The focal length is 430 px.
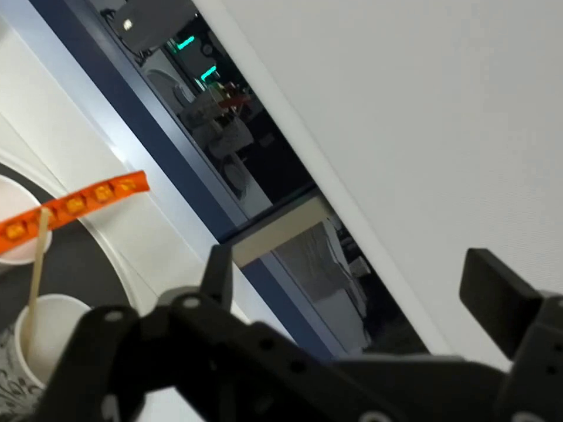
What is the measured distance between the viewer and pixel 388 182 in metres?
0.72

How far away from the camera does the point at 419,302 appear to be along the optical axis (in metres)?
0.80

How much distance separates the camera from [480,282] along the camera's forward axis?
151 mm

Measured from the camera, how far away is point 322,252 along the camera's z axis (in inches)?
51.83

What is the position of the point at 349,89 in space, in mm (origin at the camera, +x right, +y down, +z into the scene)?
(106, -189, 674)

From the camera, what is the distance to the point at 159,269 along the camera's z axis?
0.70 m

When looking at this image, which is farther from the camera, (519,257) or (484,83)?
(519,257)

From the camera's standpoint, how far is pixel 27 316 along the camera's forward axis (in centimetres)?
33.2

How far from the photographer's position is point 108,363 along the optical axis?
0.09 m

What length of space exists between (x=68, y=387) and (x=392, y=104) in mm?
659

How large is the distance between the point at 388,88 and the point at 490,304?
57.3 centimetres

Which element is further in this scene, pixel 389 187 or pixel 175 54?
pixel 175 54

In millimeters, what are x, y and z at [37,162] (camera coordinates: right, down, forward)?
(-370, -75, 643)

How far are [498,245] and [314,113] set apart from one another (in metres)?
0.38

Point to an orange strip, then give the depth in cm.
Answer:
[76, 204], 40.2 cm

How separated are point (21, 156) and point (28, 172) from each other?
0.06m

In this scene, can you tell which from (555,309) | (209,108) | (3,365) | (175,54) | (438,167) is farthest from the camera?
(175,54)

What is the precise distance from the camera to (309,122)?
704mm
